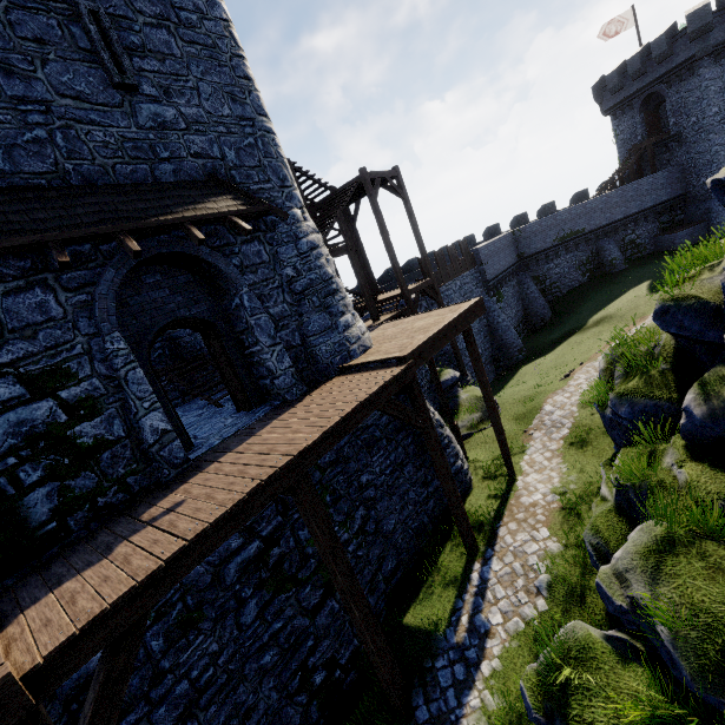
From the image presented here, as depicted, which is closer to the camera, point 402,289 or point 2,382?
point 2,382

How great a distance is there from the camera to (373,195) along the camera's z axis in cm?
1772

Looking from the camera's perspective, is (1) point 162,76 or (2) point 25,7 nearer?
(2) point 25,7

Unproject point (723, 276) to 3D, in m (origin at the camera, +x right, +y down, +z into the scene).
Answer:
(6.63, -1.58, 7.00)

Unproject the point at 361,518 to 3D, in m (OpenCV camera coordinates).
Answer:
(-0.03, 4.16, 10.05)

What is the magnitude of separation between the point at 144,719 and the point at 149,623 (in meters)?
1.32

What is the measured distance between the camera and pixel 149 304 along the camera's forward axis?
330 inches

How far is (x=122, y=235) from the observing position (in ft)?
22.1

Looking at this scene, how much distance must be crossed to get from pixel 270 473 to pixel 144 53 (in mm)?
9394

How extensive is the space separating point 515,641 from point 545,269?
33489 millimetres

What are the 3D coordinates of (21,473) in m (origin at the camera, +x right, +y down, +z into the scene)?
(-5.35, 1.74, 5.86)

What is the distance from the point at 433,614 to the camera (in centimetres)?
889

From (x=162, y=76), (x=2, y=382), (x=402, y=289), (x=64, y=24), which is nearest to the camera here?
(x=2, y=382)

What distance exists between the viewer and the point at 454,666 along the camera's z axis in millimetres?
7854

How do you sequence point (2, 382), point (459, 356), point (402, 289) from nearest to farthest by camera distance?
point (2, 382) < point (402, 289) < point (459, 356)

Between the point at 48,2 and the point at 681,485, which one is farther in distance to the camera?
the point at 48,2

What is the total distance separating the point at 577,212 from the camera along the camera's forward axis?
3372 cm

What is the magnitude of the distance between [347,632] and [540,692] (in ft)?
14.6

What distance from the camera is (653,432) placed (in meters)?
7.55

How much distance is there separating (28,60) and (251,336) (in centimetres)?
631

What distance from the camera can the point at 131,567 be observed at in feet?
15.3

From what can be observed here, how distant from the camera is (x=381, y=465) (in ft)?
35.9

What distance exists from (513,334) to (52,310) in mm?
27292
